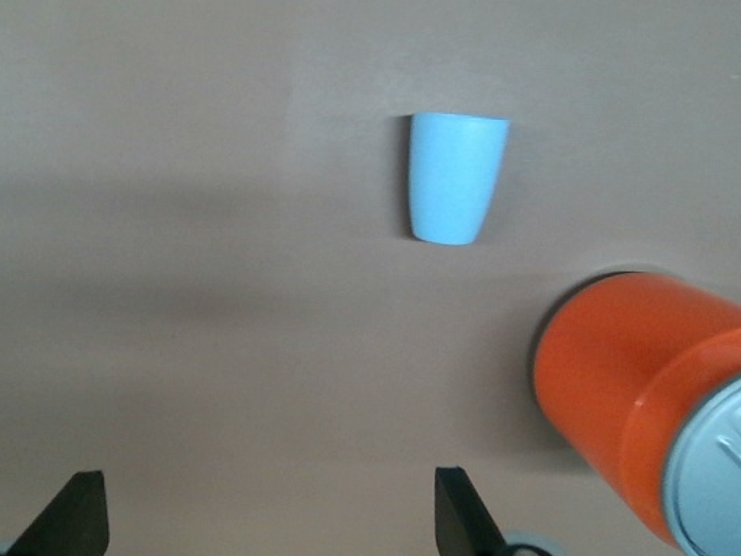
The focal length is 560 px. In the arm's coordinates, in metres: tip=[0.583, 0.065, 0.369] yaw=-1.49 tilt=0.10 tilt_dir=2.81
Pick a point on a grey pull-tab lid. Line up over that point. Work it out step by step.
Grey pull-tab lid: at (717, 459)
Spot straight below the gripper: (308, 256)
Gap right in the image ≈ 0.261 m
Gap up in the image ≈ -0.094 m
Image right, in the arm's axes = (cos(yaw), sin(yaw)) = (cos(-1.49), sin(-1.49)) = (0.081, -0.997)
Image up, in the arm's axes = (-sin(yaw), cos(yaw)) = (0.997, 0.081)
Move = gap right × image right + gap up × image up = 0.261 × (0.081, -0.997) + (-0.094) × (0.997, 0.081) = (-0.073, -0.268) m
Goal = tip + move = (0.583, 0.065) + (-0.073, -0.268) = (0.510, -0.203) m
Length of the move = √((-0.073)² + (-0.268)²) = 0.278 m
Lined up to begin with (within 0.02 m)? 0.278 ≥ 0.02, so no
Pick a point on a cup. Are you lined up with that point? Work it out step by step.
Cup: at (457, 149)
Spot straight below the gripper: (308, 256)
Gap right in the image ≈ 0.121 m
Gap up in the image ≈ 0.098 m
Image right, in the arm's axes = (cos(yaw), sin(yaw)) = (cos(-1.49), sin(-1.49)) = (0.081, -0.997)
Image up, in the arm's axes = (-sin(yaw), cos(yaw)) = (0.997, 0.081)
Move = gap right × image right + gap up × image up = 0.121 × (0.081, -0.997) + 0.098 × (0.997, 0.081) = (0.108, -0.113) m
Goal = tip + move = (0.583, 0.065) + (0.108, -0.113) = (0.691, -0.048) m
Length of the move = √(0.108² + (-0.113)²) = 0.156 m
Lined up (within 0.02 m)? 0.156 ≥ 0.02, so no
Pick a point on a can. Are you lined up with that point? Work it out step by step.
Can: at (649, 364)
Spot straight below the gripper: (308, 256)
Gap right in the image ≈ 0.244 m
Gap up in the image ≈ -0.052 m
Image right, in the arm's axes = (cos(yaw), sin(yaw)) = (cos(-1.49), sin(-1.49)) = (0.081, -0.997)
Image up, in the arm's axes = (-sin(yaw), cos(yaw)) = (0.997, 0.081)
Move = gap right × image right + gap up × image up = 0.244 × (0.081, -0.997) + (-0.052) × (0.997, 0.081) = (-0.032, -0.247) m
Goal = tip + move = (0.583, 0.065) + (-0.032, -0.247) = (0.551, -0.182) m
Length of the move = √((-0.032)² + (-0.247)²) = 0.249 m
Lined up (within 0.02 m)? 0.249 ≥ 0.02, so no
